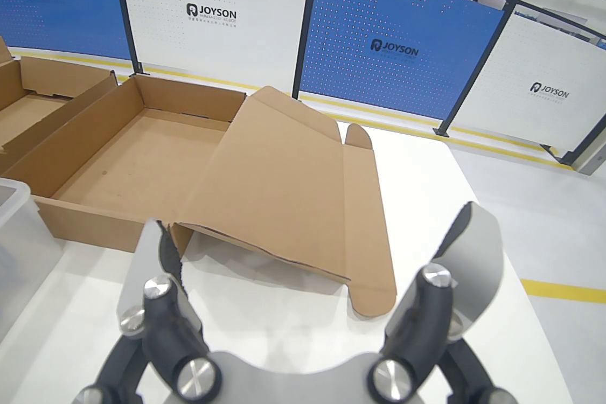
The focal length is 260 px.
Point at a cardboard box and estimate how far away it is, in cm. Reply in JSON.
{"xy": [272, 182], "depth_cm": 34.6}
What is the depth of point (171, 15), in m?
2.035
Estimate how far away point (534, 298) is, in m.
1.308
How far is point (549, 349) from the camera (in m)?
0.292
